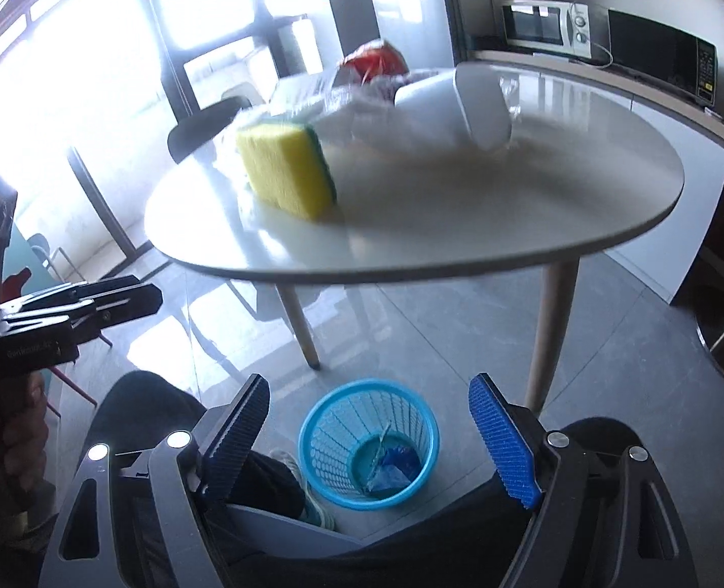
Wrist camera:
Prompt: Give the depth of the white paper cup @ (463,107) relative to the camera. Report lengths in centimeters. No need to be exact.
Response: 16 centimeters

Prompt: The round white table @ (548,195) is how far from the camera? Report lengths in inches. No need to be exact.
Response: 6 inches

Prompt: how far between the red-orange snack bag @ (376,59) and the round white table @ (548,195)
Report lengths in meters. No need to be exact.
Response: 0.23 meters

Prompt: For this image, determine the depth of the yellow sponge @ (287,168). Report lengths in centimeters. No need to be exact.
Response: 16 centimeters

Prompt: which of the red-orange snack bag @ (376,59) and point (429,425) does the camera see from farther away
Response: point (429,425)

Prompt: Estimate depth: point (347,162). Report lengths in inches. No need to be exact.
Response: 9 inches

